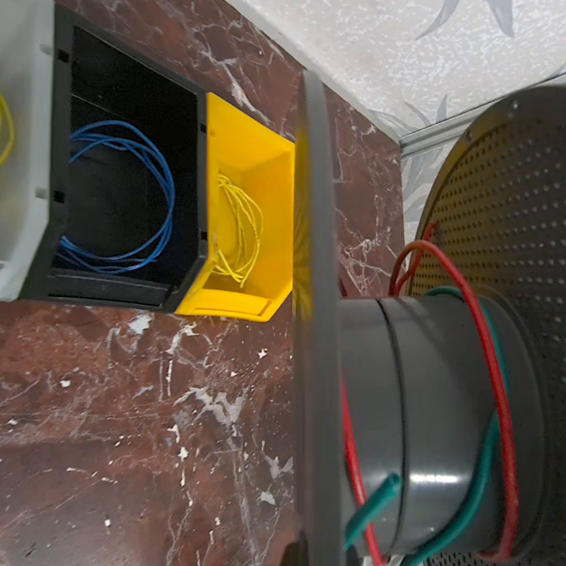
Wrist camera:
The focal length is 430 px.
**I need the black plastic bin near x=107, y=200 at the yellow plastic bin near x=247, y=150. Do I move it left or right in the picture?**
Right.

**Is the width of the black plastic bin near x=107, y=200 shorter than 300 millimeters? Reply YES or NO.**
YES.

